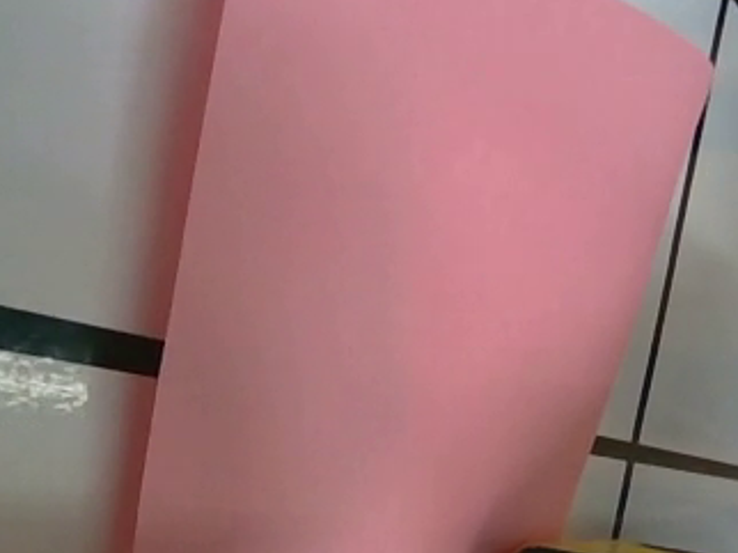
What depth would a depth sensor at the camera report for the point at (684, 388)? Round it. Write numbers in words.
eight inches
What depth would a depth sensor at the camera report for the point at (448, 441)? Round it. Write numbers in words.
five inches
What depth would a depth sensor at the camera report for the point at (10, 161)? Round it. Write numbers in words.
three inches
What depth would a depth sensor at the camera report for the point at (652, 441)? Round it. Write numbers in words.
eight inches
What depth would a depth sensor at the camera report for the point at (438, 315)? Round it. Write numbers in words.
five inches
